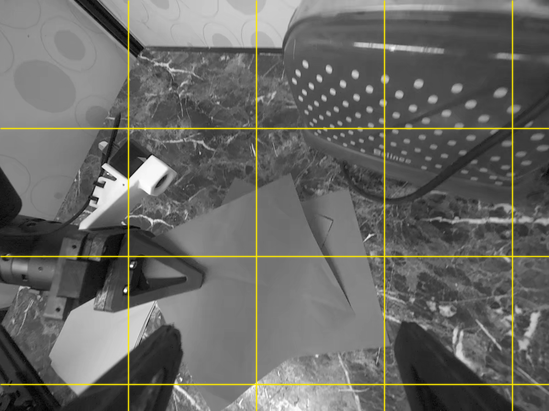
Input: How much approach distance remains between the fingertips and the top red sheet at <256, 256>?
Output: 13.2 cm
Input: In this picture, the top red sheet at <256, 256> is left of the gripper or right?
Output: left
